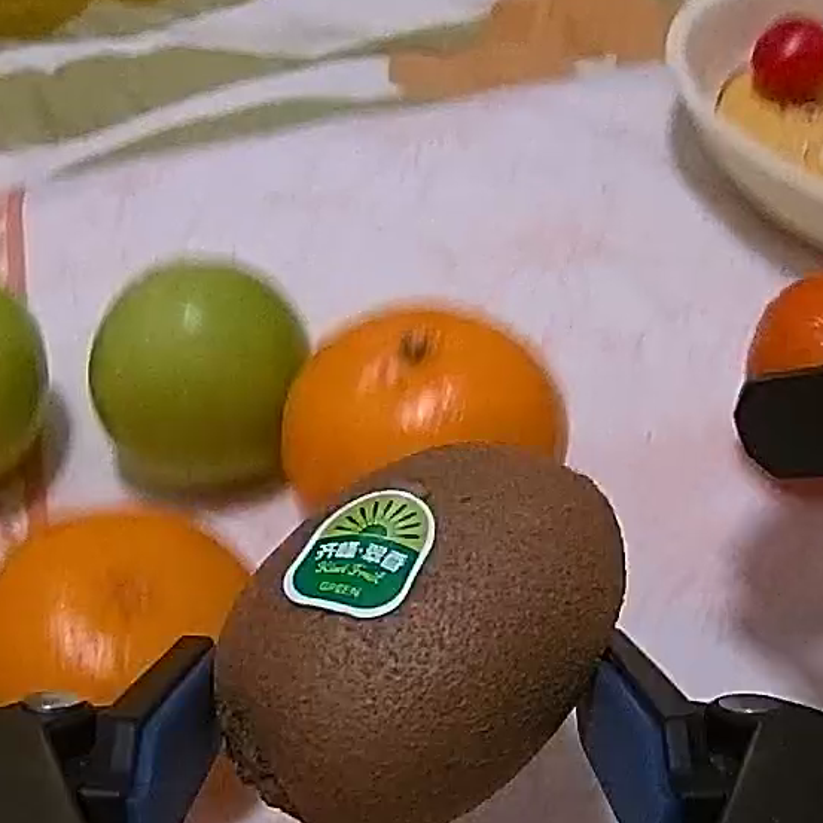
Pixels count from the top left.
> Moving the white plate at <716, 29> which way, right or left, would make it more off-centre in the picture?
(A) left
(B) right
B
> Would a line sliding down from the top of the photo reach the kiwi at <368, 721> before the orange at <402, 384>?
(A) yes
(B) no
B
